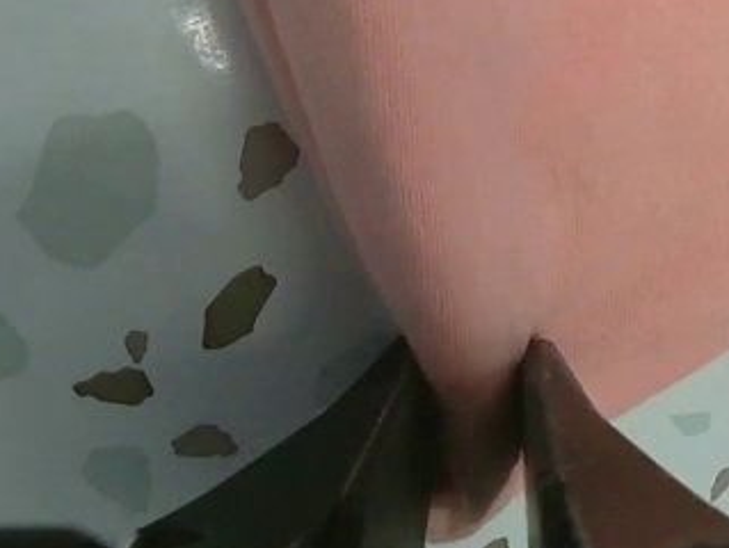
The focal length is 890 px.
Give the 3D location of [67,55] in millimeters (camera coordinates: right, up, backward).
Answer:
(-34, 26, -110)

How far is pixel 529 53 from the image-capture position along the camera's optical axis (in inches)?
5.17

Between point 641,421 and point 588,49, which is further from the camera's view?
point 641,421

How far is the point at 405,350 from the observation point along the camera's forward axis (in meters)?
0.137

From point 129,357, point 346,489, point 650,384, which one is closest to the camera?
point 346,489

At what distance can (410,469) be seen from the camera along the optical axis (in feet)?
0.302

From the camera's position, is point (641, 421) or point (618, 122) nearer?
point (618, 122)

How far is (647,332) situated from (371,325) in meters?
0.055

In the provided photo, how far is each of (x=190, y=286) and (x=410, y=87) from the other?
4.1 centimetres

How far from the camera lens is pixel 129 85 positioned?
0.114 metres

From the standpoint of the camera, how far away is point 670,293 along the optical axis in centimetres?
16.3

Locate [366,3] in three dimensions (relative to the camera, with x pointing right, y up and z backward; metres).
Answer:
(0.000, 0.033, -0.110)

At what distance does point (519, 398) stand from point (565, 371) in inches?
0.54

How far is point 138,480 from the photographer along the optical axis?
0.463 feet

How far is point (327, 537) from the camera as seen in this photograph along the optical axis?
0.077 m

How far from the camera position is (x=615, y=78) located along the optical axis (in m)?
0.141

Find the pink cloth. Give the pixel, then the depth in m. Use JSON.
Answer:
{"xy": [647, 17], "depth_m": 0.138}

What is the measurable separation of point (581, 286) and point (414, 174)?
45 mm
